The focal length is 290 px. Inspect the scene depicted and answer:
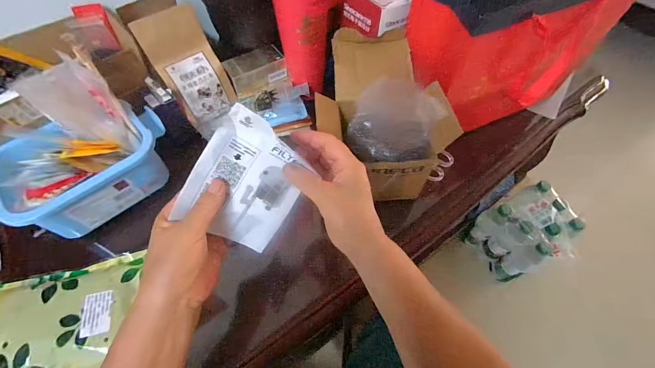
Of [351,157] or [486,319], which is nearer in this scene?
[351,157]

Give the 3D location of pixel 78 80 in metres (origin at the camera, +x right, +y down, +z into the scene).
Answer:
(-0.338, -0.140, 0.399)

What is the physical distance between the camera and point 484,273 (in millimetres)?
895

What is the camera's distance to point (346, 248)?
317mm

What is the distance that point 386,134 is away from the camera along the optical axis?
38.8 cm

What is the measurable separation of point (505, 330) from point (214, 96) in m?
0.98

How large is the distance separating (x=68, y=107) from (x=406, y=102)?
468 millimetres

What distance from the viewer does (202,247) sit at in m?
0.27

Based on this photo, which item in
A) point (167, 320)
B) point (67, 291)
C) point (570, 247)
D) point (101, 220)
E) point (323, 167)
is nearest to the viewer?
point (167, 320)

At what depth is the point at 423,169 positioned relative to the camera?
401 mm

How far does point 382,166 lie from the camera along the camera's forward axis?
1.314 feet

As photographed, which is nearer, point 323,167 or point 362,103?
point 323,167

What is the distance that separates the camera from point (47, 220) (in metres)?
0.38

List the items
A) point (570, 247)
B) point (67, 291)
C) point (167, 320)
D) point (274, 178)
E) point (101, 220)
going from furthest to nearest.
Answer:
point (570, 247), point (101, 220), point (67, 291), point (274, 178), point (167, 320)

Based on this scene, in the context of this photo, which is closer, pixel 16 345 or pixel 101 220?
pixel 16 345

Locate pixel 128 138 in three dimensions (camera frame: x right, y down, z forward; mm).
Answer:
(-302, -70, 447)

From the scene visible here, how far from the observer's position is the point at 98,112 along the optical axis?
1.388ft

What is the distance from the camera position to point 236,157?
286 mm

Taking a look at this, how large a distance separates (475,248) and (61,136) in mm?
1004

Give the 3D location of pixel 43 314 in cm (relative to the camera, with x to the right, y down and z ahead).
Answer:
(-34.5, 15.8, 35.8)

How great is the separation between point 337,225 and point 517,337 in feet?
2.72

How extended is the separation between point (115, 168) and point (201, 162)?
0.694ft

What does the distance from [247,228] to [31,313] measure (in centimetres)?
29.8
